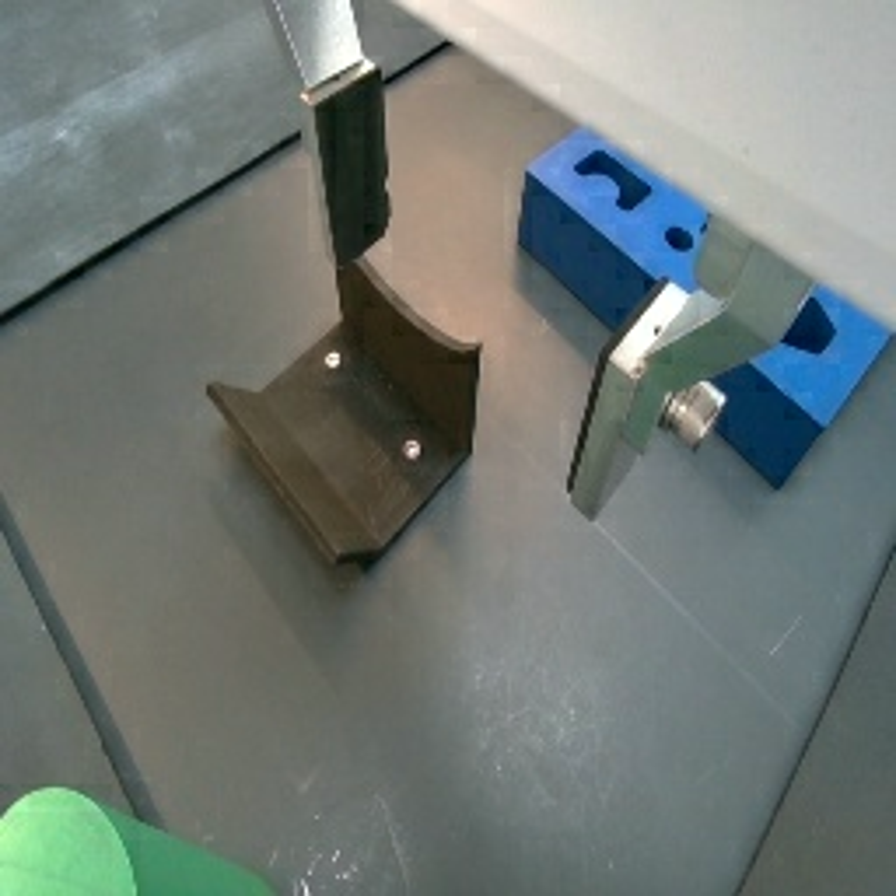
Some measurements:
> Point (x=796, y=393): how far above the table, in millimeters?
49mm
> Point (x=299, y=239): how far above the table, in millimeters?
0mm
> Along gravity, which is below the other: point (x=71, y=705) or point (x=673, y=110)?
Point (x=71, y=705)
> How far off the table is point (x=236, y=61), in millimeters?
46mm
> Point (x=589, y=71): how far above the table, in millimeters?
246mm
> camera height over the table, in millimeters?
286mm
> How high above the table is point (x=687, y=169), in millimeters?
243mm
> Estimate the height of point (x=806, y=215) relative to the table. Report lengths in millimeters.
245mm
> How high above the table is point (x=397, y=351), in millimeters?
32mm
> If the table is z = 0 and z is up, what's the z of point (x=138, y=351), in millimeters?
0mm
